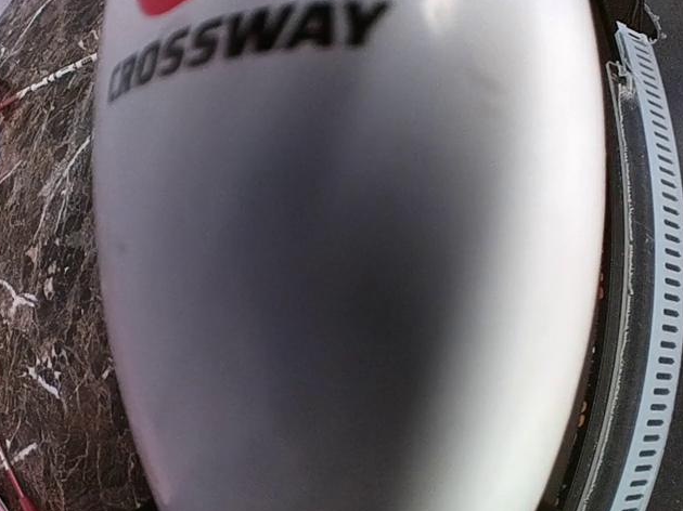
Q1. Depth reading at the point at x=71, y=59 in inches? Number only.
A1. 10

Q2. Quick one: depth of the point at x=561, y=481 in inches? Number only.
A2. 7

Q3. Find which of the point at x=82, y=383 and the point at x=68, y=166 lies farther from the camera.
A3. point at x=68, y=166

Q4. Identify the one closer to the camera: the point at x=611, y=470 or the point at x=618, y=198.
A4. point at x=611, y=470

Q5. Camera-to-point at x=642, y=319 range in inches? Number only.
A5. 7

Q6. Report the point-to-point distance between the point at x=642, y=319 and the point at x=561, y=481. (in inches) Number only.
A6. 5

